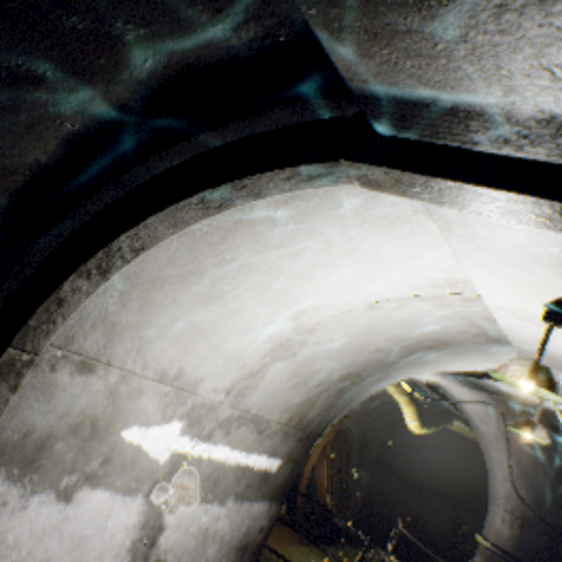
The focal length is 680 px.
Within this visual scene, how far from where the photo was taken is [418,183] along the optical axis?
295 cm

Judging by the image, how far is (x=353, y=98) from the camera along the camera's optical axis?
2.95 meters

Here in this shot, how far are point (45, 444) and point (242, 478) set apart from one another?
298cm

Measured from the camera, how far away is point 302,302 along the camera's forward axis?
545cm

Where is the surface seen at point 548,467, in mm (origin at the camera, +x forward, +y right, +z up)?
(11021, 3791, -2717)

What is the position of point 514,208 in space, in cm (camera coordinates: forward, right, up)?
(284, 87, 29)

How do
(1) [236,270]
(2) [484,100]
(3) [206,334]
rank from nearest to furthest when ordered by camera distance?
(2) [484,100]
(1) [236,270]
(3) [206,334]

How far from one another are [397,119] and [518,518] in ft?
34.3

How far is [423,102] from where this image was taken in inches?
101

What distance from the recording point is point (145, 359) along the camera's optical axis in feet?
16.0

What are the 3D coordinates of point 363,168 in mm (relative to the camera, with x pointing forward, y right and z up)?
(3029, 333, 490)

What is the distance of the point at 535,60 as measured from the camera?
6.78 feet

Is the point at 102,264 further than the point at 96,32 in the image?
Yes

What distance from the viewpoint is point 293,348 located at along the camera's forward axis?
243 inches

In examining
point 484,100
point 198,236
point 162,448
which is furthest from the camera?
point 162,448

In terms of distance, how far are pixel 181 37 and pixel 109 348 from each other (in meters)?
2.53

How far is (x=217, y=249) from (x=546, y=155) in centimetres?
218

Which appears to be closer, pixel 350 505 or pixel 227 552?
pixel 227 552

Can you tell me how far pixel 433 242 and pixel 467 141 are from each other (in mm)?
1831

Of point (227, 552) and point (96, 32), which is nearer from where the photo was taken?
point (96, 32)

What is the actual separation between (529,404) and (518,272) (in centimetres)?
633

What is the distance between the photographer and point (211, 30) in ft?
8.40

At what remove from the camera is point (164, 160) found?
3.37m
